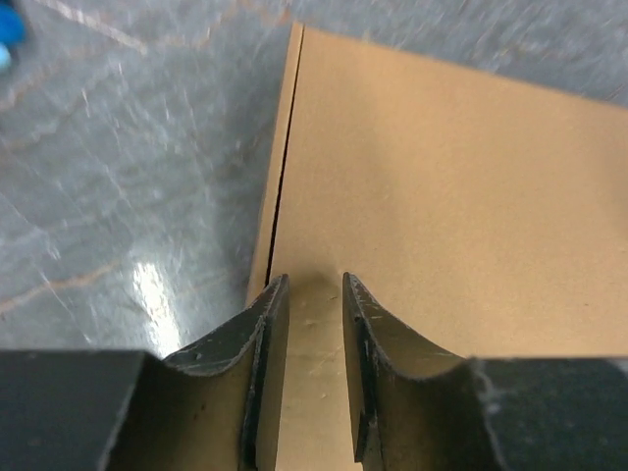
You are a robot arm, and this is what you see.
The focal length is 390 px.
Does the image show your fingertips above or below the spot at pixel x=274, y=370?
above
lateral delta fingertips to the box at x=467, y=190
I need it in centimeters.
right 6.9 cm
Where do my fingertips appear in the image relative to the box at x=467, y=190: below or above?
below
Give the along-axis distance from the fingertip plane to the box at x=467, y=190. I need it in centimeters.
roughly 4.5 cm
